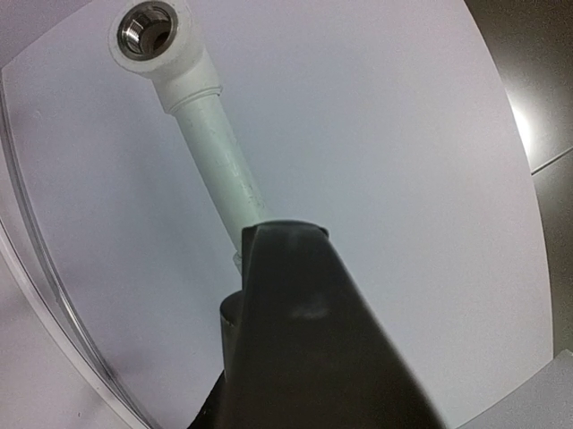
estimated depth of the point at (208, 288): 47.9 centimetres
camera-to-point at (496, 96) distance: 46.8 centimetres
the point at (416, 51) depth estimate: 45.0 centimetres
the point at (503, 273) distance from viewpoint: 50.3 centimetres
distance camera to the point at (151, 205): 45.9 centimetres
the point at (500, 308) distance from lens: 51.1 centimetres
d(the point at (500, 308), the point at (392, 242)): 31.7 centimetres
